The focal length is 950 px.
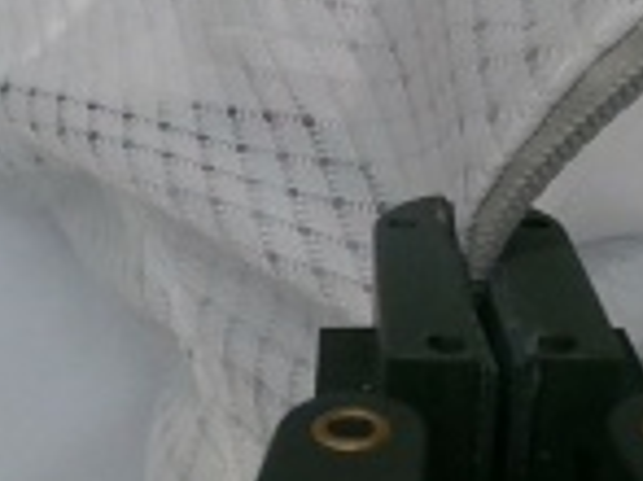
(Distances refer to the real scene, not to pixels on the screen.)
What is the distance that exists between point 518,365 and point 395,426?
0.041 ft

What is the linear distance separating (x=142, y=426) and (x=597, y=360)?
112 mm

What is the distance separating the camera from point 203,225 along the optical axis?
0.487ft

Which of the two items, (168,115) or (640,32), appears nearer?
(640,32)

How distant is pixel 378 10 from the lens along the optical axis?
0.463 ft

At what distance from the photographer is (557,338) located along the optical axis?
77mm

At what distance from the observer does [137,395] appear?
17.3cm

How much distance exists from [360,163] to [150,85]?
42mm

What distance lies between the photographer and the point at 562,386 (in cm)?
7.4

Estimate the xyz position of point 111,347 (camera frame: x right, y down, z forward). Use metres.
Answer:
(-0.039, 0.020, 0.179)

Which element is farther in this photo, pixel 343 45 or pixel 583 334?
pixel 343 45

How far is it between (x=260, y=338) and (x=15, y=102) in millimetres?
66

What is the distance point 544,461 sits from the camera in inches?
2.95

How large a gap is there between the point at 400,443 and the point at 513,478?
0.014 m

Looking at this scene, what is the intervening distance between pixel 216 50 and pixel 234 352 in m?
0.050

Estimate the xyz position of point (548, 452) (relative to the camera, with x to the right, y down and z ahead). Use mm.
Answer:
(18, 17, 75)

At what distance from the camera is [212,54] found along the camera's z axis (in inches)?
6.14

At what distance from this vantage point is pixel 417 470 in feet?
0.214

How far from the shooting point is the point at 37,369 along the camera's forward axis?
0.180 meters

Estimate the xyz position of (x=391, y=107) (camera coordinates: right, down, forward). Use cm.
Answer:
(1.0, -1.9, 13.7)
